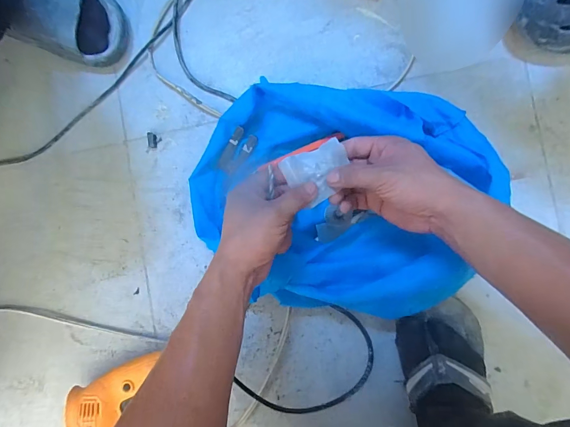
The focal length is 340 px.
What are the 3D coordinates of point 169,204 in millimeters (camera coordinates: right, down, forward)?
(-186, -15, 522)

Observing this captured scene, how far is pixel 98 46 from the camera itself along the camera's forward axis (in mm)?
502

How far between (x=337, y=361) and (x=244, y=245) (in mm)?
299

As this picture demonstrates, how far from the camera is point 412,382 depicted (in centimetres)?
45.7

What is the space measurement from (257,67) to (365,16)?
0.17 m

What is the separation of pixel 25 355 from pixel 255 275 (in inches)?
19.04

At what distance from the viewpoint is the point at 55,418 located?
1.720 feet

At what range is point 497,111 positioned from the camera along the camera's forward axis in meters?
0.50

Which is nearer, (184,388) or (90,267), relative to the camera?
(184,388)

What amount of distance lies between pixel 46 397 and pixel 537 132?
2.781ft

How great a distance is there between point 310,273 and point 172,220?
24.5 cm

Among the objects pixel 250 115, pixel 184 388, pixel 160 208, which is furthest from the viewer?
pixel 160 208

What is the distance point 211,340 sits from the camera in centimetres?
27.9

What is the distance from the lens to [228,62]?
0.52 metres

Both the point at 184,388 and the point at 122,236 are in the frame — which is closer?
the point at 184,388

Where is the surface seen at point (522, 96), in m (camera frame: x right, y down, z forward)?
(0.323, -0.161, 0.495)

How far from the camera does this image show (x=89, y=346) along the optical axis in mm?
525

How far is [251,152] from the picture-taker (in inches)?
19.35

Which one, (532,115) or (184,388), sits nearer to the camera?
(184,388)

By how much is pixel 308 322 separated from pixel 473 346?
220 millimetres

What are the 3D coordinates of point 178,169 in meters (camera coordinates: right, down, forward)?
(-0.171, -0.070, 0.523)

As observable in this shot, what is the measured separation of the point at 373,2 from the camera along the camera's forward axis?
0.51 metres

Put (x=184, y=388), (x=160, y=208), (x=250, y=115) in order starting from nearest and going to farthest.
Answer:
(x=184, y=388) → (x=250, y=115) → (x=160, y=208)
